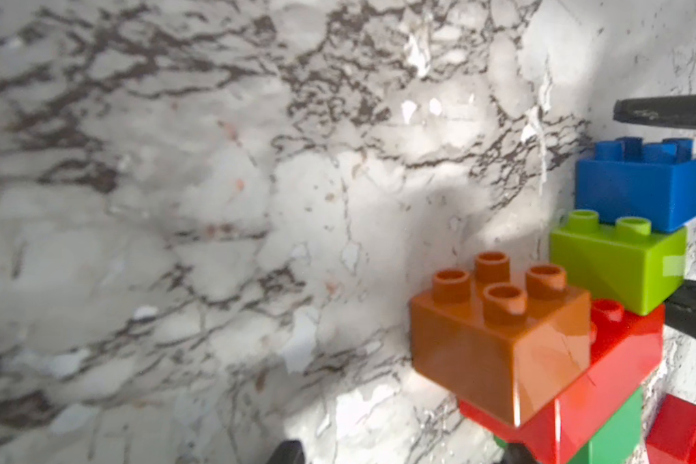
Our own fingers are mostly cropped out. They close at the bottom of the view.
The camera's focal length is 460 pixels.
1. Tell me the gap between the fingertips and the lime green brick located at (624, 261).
8.6cm
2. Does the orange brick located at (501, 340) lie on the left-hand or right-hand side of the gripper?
right
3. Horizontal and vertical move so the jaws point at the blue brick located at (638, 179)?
right 7.7cm, up 2.8cm
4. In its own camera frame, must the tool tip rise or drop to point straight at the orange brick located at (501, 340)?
up
